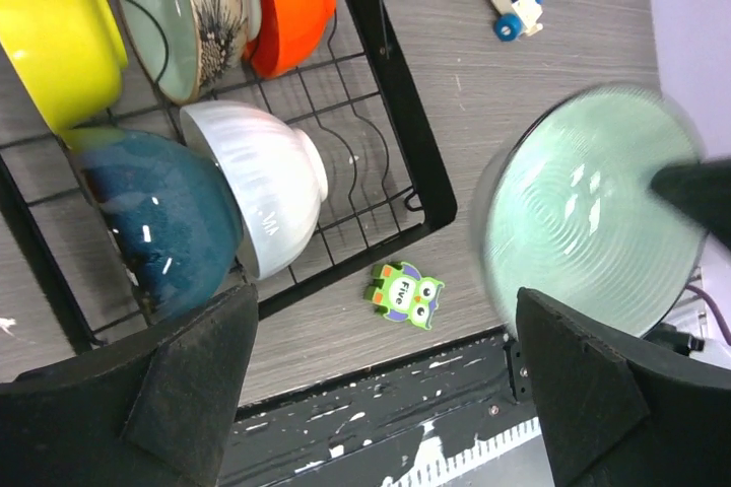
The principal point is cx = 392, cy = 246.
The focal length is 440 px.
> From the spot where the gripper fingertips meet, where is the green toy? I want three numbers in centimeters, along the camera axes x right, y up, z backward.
(1.2, -2.5, -25.3)
